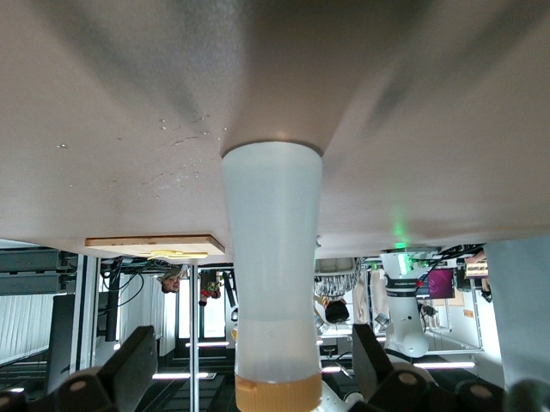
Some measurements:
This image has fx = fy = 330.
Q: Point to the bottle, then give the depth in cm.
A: x=274, y=283, 19.6 centimeters
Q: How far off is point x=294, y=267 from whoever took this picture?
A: Roughly 20.2 centimeters.
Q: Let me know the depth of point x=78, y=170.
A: Roughly 24.6 centimeters.
